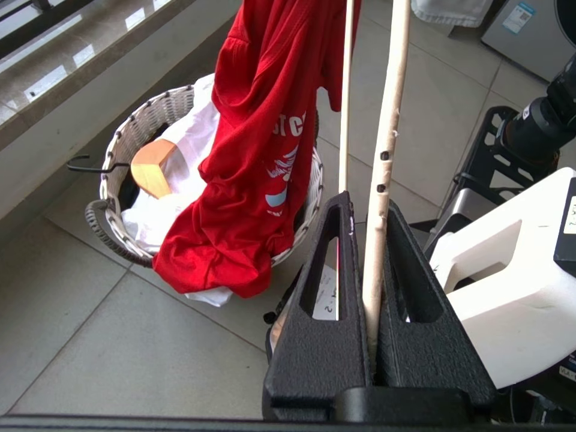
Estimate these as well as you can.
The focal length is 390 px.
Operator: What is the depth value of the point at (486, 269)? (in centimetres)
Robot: 46.7 cm
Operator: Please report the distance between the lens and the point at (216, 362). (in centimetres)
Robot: 88.9 cm
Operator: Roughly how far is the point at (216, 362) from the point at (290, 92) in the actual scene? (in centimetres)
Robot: 64.4 cm
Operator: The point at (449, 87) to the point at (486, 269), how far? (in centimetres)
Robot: 113.7 cm
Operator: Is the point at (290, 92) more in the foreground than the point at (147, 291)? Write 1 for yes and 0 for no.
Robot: 1
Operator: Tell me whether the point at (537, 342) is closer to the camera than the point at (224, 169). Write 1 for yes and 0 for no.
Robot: 1
